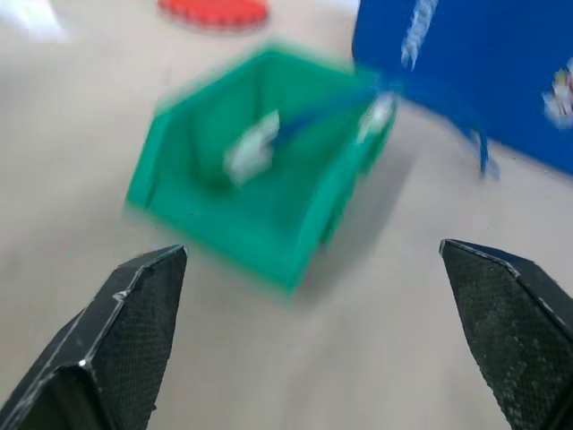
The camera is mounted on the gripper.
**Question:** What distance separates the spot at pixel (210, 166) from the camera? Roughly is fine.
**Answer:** 23 cm.

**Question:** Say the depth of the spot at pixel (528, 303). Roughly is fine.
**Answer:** 7 cm.

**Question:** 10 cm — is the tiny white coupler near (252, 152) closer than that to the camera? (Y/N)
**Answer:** N.

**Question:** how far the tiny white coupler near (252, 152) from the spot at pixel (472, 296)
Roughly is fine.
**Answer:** 18 cm.

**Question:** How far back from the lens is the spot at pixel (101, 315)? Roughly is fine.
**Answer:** 6 cm.

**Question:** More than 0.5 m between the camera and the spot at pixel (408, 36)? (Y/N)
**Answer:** N.

